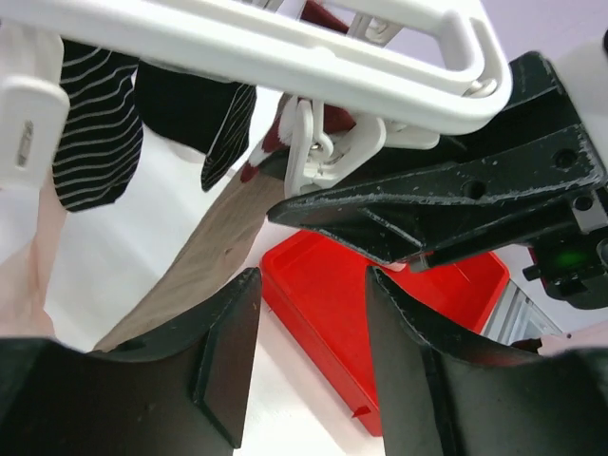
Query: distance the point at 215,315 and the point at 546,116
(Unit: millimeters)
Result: Straight line: 150 millimeters.
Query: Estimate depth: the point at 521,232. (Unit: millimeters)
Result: It's roughly 169 millimeters from the lens.
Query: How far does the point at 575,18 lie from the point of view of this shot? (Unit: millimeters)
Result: Maybe 585 millimeters.
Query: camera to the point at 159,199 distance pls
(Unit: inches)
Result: Its depth is about 20.6 inches.
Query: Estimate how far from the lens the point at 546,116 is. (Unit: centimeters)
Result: Close to 15.1 centimeters.
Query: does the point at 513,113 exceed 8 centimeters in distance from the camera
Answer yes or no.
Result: Yes.
